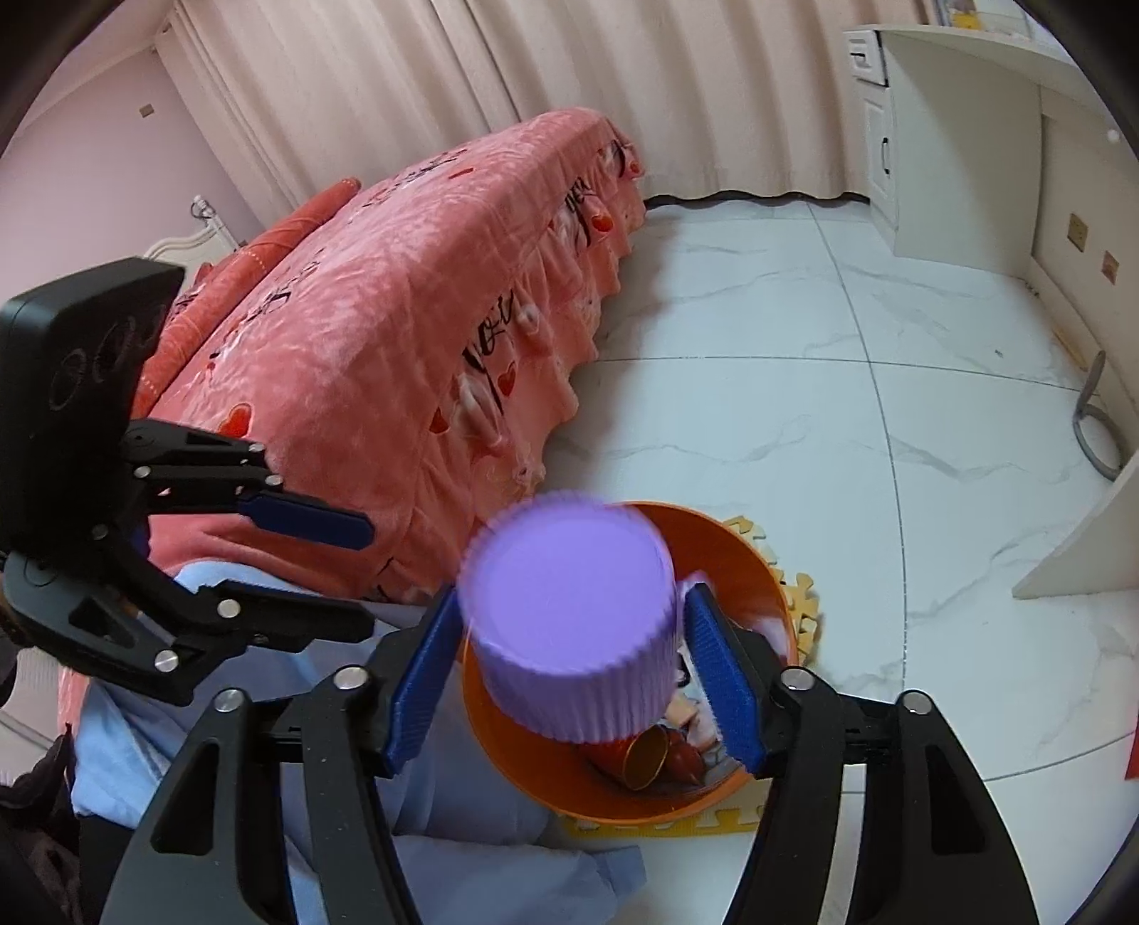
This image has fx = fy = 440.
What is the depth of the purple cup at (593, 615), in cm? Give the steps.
Actual size ~ 5.3 cm
Edge pixels: (473, 646), (679, 593)
Size in the image = sqrt((679 - 473)**2 + (646 - 593)**2) = 213 px
Distance = focal length * actual size / size in the image = 440 * 5.3 / 213 = 10.9 cm
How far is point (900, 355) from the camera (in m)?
0.717
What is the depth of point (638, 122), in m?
1.140
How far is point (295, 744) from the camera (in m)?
0.062
